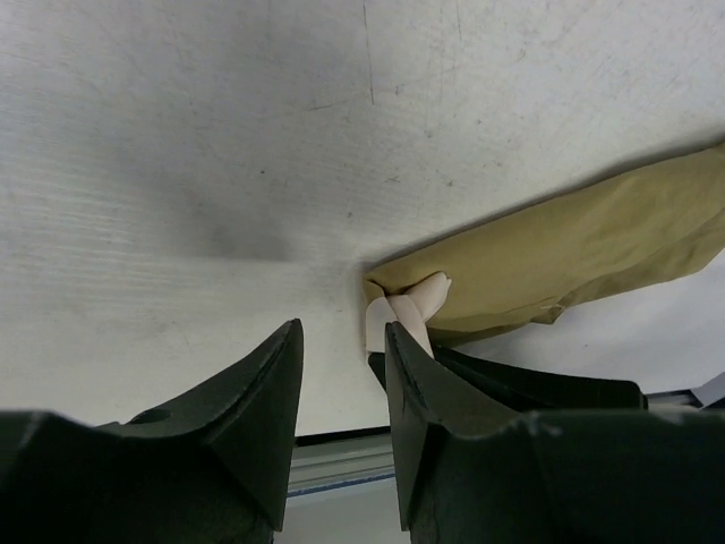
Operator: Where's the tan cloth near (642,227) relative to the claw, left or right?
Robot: For alignment with the tan cloth, the direction of travel is right.
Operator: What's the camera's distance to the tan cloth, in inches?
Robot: The distance between the camera and the tan cloth comes out to 8.3 in.
